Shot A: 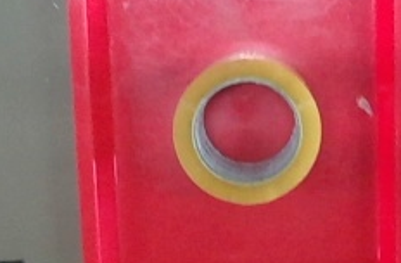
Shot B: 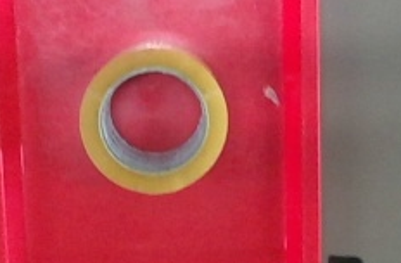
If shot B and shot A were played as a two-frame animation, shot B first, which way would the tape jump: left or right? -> right
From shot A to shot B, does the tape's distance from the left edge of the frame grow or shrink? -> shrink
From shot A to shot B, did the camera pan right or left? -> right
